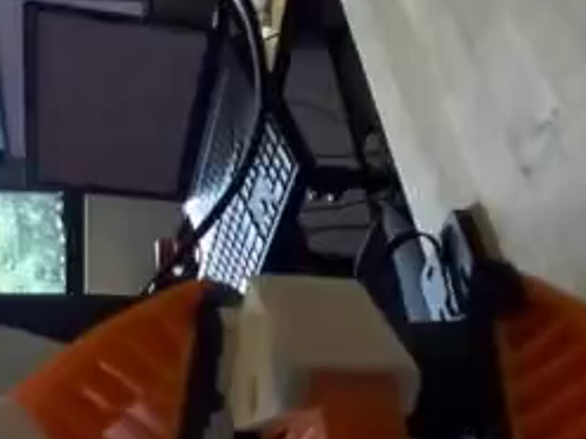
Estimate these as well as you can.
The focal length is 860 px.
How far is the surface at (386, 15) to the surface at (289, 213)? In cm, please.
Best guess: 36.7 centimeters.
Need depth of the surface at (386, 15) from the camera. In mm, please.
It's 679 millimeters away.
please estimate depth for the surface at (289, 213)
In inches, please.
Approximately 39.5 inches.
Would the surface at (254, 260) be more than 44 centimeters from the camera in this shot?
yep
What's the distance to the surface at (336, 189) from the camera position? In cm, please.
About 123.8 centimeters.
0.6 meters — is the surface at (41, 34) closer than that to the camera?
nope
